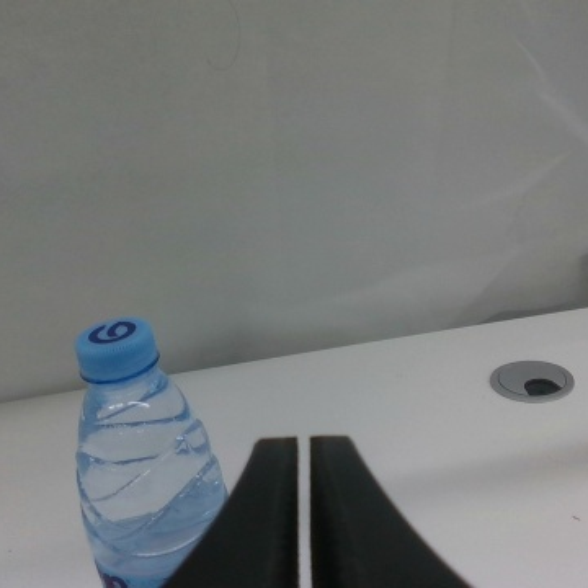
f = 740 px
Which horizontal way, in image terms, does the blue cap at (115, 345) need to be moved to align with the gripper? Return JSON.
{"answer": "right"}
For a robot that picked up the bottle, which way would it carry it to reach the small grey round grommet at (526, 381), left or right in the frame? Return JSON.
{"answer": "right"}
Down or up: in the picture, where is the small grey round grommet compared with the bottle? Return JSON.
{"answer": "up"}
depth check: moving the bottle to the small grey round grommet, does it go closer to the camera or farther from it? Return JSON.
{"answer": "farther"}
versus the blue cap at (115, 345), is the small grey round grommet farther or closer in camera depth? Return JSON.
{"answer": "farther"}
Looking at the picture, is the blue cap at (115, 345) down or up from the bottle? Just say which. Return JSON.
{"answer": "up"}
